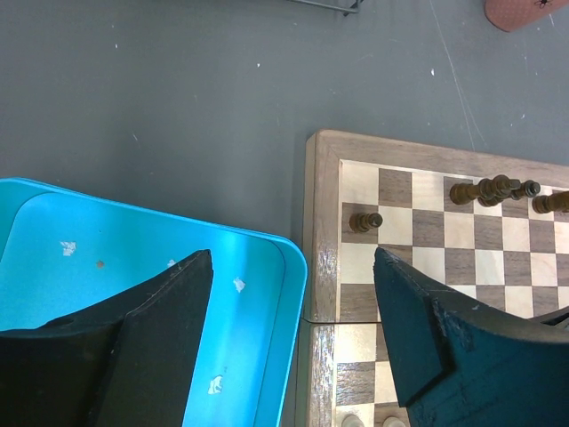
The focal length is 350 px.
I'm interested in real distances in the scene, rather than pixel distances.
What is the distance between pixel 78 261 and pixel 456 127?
0.335 meters

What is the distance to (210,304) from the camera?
0.249 metres

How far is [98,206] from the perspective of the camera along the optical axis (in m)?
0.235

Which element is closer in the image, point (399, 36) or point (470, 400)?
point (470, 400)

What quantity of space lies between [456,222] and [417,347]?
0.719 ft

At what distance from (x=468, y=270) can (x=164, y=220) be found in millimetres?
244

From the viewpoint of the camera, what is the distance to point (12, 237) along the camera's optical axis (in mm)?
219

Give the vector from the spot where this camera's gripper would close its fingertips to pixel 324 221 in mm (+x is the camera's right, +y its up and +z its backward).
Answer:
(25, 14, -105)

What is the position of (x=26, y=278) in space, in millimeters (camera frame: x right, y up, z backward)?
(-168, -41, -219)

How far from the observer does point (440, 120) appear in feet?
1.065

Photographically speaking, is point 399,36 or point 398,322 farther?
point 399,36

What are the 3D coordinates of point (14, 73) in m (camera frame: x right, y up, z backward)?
(-0.185, 0.095, -0.231)

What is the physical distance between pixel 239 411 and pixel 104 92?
0.814 feet

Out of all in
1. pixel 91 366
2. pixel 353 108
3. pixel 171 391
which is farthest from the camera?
pixel 353 108

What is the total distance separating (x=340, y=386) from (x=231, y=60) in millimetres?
259

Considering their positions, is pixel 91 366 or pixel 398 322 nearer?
pixel 91 366

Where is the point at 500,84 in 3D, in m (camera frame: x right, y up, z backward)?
(0.216, 0.133, -0.350)

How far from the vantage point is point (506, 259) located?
0.978 ft

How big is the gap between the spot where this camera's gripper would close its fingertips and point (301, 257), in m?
0.064

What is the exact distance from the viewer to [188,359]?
116 mm

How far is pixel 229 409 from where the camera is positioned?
0.805 ft

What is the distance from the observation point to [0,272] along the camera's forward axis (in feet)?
0.707

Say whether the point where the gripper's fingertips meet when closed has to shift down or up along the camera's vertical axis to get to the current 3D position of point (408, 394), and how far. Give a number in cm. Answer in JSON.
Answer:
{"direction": "down", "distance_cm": 3.5}

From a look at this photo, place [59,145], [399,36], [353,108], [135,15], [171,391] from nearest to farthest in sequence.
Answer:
[171,391] → [59,145] → [135,15] → [353,108] → [399,36]

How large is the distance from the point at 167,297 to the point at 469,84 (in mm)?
355

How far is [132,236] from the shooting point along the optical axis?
23.9 centimetres

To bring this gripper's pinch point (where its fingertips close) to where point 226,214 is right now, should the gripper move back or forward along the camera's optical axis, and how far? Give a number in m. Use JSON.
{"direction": "forward", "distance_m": 0.112}
